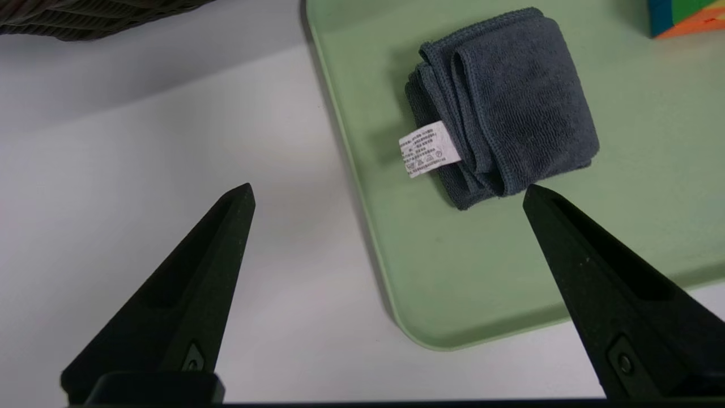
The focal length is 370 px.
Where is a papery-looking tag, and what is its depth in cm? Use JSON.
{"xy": [429, 149], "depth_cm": 21.3}
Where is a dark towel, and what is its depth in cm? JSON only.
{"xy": [510, 107], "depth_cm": 20.4}
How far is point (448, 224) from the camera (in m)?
0.24
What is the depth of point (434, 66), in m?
0.20
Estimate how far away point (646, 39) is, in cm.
23.3
